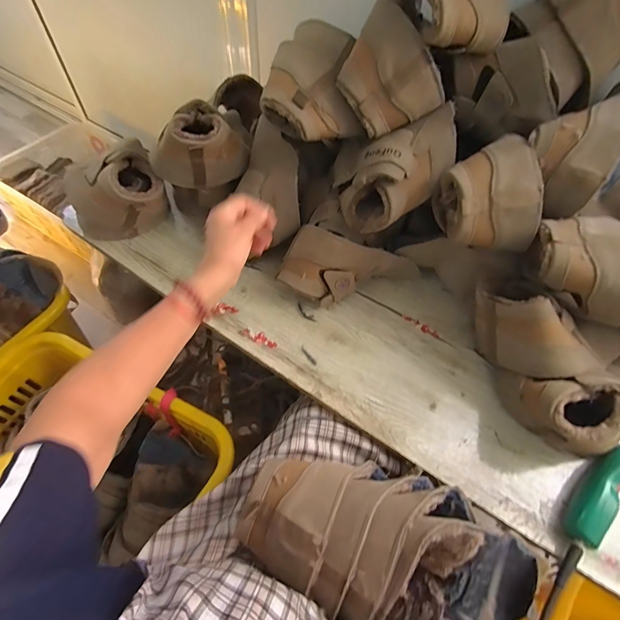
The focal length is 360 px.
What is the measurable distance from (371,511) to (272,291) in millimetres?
394

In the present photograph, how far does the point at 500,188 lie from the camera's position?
465mm

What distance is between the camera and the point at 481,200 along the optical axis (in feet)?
1.530

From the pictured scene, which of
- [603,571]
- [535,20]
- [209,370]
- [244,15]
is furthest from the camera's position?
[209,370]

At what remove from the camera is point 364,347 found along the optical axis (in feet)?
1.992

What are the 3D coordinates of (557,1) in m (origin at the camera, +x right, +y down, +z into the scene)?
(0.341, -0.425, 0.493)

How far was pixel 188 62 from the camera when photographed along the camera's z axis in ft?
6.285

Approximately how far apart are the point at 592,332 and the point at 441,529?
16.93 inches

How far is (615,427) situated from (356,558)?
349 millimetres

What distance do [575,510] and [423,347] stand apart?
0.942 feet

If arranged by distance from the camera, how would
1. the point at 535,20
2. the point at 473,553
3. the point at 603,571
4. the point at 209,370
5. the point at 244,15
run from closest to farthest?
the point at 473,553 → the point at 603,571 → the point at 535,20 → the point at 244,15 → the point at 209,370

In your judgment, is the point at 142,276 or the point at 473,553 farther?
the point at 142,276

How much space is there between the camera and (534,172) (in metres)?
0.464

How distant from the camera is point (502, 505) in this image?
1.573 ft

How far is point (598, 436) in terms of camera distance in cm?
43.2

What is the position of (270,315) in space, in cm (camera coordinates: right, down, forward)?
(-6.9, 1.0, 62.9)

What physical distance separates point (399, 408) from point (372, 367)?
0.077 metres

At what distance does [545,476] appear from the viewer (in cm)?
50.3

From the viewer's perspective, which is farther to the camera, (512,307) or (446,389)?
(446,389)

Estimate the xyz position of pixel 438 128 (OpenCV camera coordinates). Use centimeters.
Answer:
(19.2, -27.2, 53.5)

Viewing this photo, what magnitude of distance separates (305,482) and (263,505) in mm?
53

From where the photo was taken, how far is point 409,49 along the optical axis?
1.525ft

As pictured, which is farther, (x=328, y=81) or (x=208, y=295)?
(x=328, y=81)
